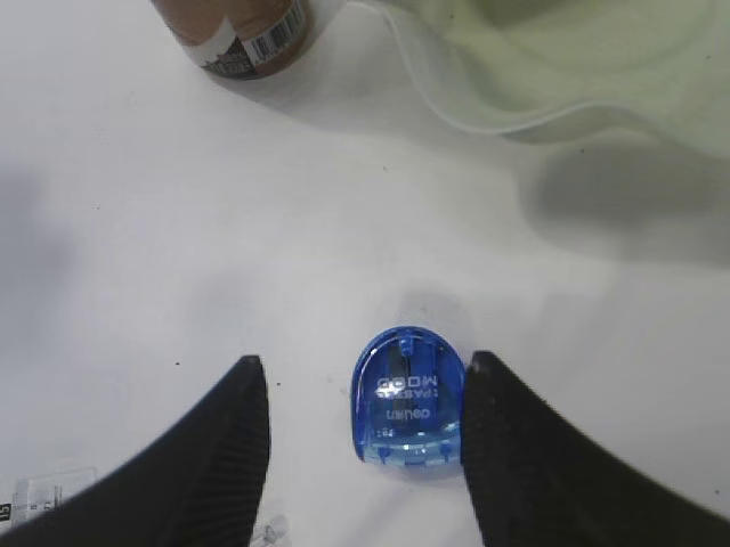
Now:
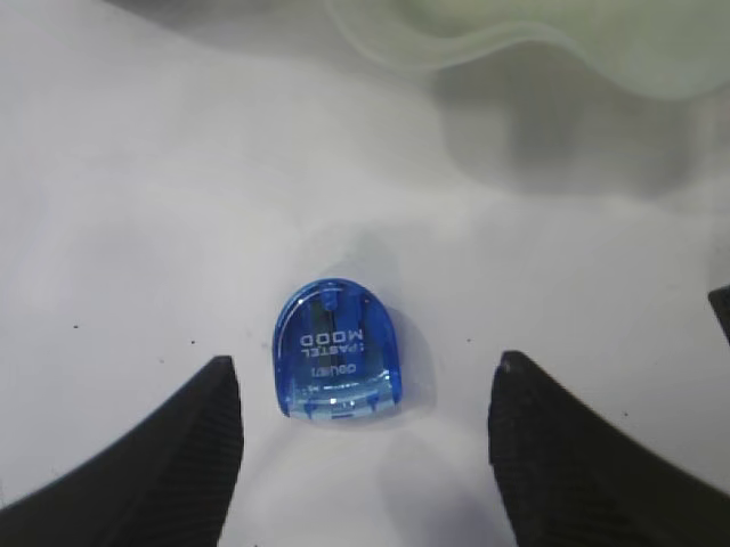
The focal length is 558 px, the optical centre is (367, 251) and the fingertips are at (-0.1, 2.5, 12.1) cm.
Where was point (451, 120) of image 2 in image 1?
[531, 191]
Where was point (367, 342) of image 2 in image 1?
[441, 390]
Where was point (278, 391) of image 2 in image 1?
[354, 433]
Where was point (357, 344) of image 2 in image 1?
[431, 390]
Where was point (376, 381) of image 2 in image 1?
[449, 430]
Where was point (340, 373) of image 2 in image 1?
[414, 417]
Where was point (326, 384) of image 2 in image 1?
[400, 428]
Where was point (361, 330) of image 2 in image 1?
[436, 377]
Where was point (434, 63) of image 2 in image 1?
[505, 127]
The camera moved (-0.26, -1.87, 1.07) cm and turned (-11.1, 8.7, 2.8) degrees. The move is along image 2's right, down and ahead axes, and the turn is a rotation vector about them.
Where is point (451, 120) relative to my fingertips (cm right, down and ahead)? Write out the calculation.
Match in image 1: (531, 191)
Lens distortion: small
With the camera's turn undone = (531, 191) rotated by (11.1, -8.7, -2.8) degrees = (441, 75)
Parallax in y = 75 − 120 = -45 px
Pixels from centre = 75 − 251 = -176 px
Depth = (focal length × move down − pixels from centre × move ahead) ÷ parallax = (558 × (-1.87) − (-176) × 1.07) ÷ (-45) = (-1043.46 − (-188.32)) ÷ (-45) = -855.14 ÷ (-45) = 19.0 cm
Right of the camera = (x − centre x) × depth ÷ focal length = (451 − 367) × 19.0 ÷ 558 = 2.9 cm
Down from the camera = (y − centre y) × depth ÷ focal length = (120 − 251) × 19.0 ÷ 558 = -4.5 cm
From the fingertips = (right, down, depth) − fingertips = (2.9, -4.5, 19.0) − (-0.1, 2.5, 12.1) = (3.0, -7.0, 6.9) cm
Between the fingers? no
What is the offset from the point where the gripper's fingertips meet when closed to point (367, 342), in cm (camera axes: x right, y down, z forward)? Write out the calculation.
Match in image 1: (441, 390)
Lens distortion: small
With the camera's turn undone = (441, 390) rotated by (11.1, -8.7, -2.8) degrees = (359, 277)
Parallax in y = 277 − 342 = -65 px
Pixels from centre = 277 − 251 = 26 px
Depth = (focal length × move down − pixels from centre × move ahead) ÷ parallax = (558 × (-1.87) − 26 × 1.07) ÷ (-65) = (-1043.46 − 27.82) ÷ (-65) = -1071.28 ÷ (-65) = 16.5 cm
Right of the camera = (x − centre x) × depth ÷ focal length = (367 − 367) × 16.5 ÷ 558 = 0.0 cm
Down from the camera = (y − centre y) × depth ÷ focal length = (342 − 251) × 16.5 ÷ 558 = 2.7 cm
From the fingertips = (right, down, depth) − fingertips = (0.0, 2.7, 16.5) − (-0.1, 2.5, 12.1) = (0.1, 0.2, 4.4) cm
Between the fingers? no
